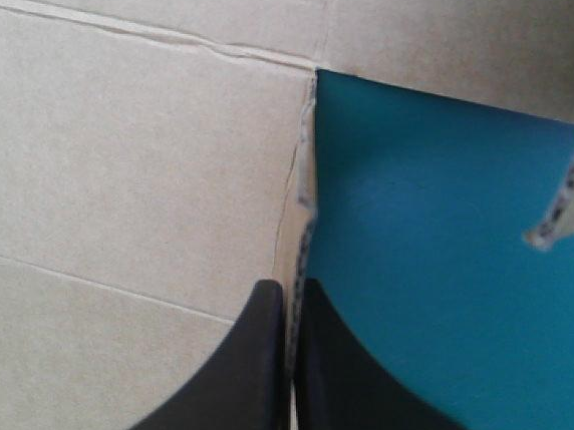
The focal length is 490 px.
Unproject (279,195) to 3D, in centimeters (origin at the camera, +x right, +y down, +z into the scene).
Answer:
(-0.3, -0.7, 17.1)

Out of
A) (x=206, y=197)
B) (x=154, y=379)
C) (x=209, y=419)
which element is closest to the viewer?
(x=209, y=419)

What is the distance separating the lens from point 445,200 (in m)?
0.158

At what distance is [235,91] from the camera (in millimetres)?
157

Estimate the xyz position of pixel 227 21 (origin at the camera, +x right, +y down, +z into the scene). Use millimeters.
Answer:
(-18, -58, 147)

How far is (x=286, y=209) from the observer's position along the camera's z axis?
0.174 metres

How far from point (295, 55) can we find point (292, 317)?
0.265ft

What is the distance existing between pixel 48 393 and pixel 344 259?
171 millimetres

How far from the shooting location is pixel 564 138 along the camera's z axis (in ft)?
0.472

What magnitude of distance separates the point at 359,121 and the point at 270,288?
6.5cm

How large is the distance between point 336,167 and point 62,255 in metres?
0.121

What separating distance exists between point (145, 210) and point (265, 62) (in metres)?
0.074

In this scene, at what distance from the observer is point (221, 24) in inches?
5.81

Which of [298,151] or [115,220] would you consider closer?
[298,151]

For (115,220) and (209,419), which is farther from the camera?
(115,220)

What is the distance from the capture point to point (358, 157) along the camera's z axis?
157 millimetres

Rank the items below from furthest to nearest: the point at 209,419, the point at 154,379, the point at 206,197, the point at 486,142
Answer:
1. the point at 154,379
2. the point at 206,197
3. the point at 486,142
4. the point at 209,419

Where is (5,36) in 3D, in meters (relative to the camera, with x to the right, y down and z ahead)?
(-0.095, -0.060, 0.164)

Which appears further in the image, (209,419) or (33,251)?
(33,251)

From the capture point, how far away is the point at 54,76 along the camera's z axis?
168 millimetres

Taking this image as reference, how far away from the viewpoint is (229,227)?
18.1cm

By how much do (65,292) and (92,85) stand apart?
0.310ft

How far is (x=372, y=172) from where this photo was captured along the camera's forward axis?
0.158m
